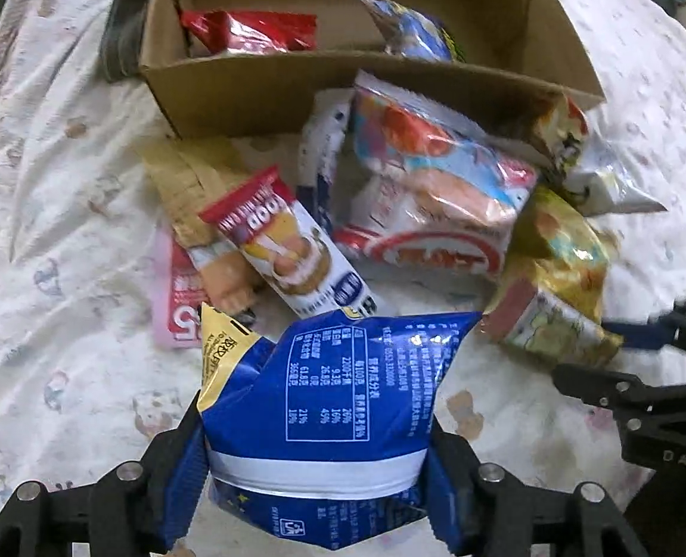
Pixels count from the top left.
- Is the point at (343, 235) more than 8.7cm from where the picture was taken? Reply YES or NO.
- YES
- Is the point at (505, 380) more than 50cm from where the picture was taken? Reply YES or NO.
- NO
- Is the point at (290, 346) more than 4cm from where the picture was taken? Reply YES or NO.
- YES
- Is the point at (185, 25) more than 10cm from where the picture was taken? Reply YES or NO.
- YES
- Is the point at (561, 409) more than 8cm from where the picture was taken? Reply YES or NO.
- YES
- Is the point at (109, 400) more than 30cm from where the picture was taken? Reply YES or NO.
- NO
